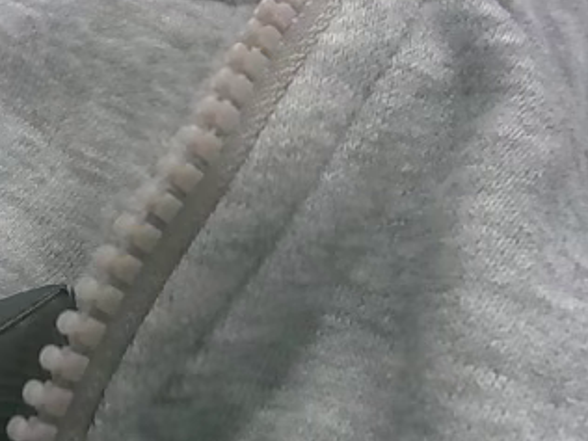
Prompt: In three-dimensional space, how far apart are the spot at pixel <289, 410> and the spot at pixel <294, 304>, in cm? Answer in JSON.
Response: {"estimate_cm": 1.2}

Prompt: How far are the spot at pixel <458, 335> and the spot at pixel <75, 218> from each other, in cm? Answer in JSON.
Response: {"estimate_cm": 5.1}

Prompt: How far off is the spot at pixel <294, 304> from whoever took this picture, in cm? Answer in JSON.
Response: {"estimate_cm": 8.1}

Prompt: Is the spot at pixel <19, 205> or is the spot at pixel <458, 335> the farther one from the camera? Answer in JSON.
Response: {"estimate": "spot at pixel <19, 205>"}

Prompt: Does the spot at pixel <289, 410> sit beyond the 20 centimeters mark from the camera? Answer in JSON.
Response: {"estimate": false}

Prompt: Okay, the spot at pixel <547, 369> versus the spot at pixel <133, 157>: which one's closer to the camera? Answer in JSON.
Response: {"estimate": "spot at pixel <547, 369>"}

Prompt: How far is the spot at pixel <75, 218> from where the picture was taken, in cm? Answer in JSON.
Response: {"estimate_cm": 9.5}

